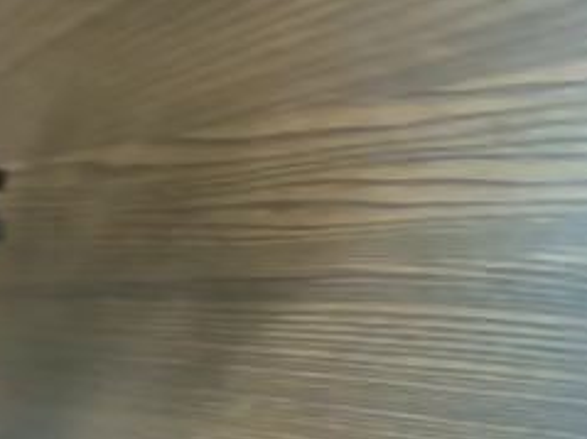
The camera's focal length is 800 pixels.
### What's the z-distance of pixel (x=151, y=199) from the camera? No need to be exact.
41 centimeters

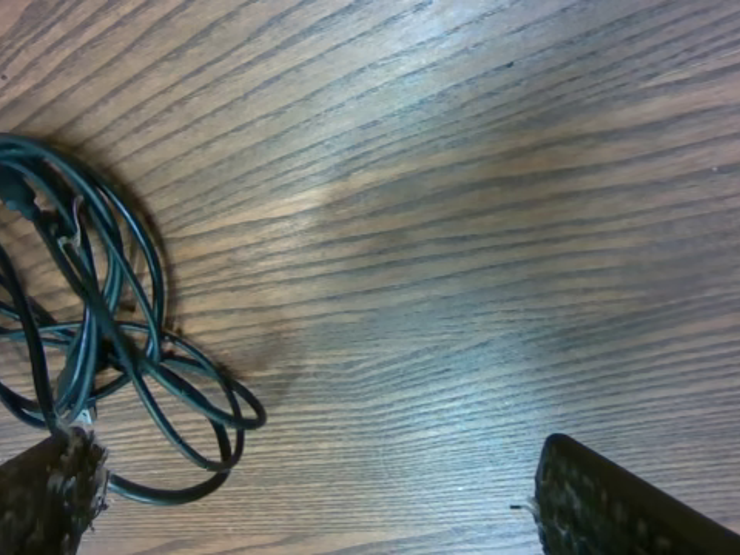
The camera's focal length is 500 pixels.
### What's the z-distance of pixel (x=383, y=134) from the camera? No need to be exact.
17 centimeters

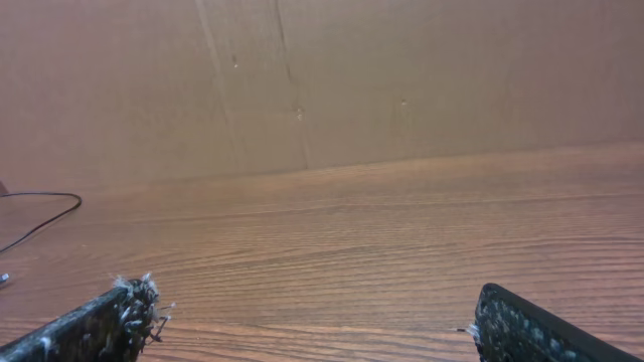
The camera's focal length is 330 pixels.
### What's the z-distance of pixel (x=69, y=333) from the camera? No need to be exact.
7 centimeters

